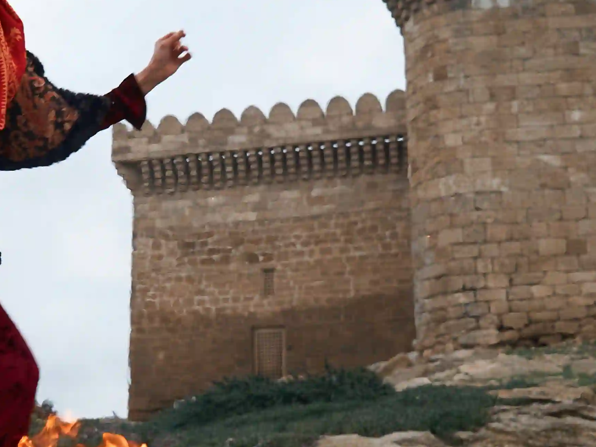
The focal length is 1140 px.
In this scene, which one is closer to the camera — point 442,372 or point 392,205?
point 442,372

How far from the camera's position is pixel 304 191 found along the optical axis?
77.9 feet

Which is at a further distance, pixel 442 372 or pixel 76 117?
pixel 442 372

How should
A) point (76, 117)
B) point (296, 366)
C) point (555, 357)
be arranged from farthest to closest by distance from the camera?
point (296, 366), point (555, 357), point (76, 117)

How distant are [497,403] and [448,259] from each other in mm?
4239

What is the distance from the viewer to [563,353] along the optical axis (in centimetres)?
1607

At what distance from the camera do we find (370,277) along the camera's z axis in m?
23.1

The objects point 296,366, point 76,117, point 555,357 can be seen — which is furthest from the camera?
point 296,366

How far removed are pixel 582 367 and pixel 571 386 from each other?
146 centimetres

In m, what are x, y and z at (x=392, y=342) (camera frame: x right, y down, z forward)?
(1.83, 2.35, 22.68)

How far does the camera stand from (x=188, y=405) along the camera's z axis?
19287 mm

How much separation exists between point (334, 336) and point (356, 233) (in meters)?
2.14

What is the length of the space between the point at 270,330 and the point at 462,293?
22.9 feet

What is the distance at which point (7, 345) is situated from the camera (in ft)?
9.75

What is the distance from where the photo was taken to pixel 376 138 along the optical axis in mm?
23128

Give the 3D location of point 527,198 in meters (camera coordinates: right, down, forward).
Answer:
(3.36, -0.36, 17.36)

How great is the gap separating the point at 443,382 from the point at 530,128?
4.38 meters

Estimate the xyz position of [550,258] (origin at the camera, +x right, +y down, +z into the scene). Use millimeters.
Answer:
(3645, 516, 17129)

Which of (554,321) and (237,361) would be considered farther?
(237,361)

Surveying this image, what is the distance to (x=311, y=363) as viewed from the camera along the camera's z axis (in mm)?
22902

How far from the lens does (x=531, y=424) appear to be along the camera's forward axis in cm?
1249

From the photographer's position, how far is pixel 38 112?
340 centimetres

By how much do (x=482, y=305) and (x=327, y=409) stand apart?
3.02 meters
